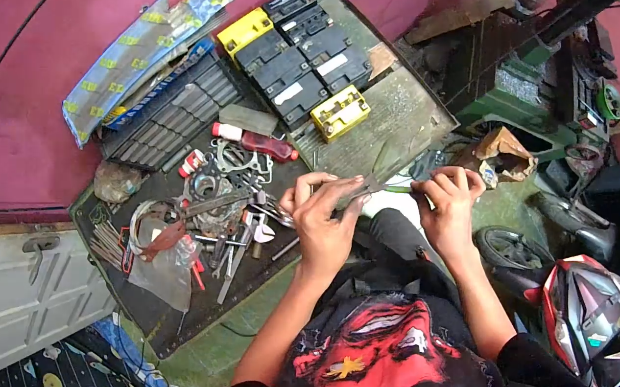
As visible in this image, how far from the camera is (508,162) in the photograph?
110.4 centimetres

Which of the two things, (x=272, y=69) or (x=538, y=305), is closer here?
(x=272, y=69)

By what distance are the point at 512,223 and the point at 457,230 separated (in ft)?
4.26

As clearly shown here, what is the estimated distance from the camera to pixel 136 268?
0.68m

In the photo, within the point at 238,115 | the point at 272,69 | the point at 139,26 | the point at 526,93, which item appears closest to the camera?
the point at 139,26

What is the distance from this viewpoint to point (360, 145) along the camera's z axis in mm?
683

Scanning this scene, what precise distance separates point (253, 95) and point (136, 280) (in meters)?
0.56

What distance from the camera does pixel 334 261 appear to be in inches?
14.90

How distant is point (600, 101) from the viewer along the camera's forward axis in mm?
682

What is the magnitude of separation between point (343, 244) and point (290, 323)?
0.14 m

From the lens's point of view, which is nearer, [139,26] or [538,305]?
[139,26]

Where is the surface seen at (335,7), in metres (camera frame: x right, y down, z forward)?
(0.054, -0.497, 0.696)

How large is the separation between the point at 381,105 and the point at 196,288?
62.3cm

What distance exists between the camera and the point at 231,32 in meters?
0.57

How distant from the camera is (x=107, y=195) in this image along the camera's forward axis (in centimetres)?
64.3

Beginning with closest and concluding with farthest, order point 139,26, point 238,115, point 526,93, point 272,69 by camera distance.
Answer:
point 139,26, point 272,69, point 238,115, point 526,93

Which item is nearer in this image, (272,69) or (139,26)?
(139,26)

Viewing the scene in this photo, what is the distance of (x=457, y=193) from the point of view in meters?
0.38

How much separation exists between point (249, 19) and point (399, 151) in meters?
0.46

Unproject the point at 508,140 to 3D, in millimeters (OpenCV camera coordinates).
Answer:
(747, -201, 954)

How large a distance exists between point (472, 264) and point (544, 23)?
100.0cm

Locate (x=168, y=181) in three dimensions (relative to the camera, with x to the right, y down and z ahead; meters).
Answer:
(-0.350, -0.028, 0.684)

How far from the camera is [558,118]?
0.84 meters
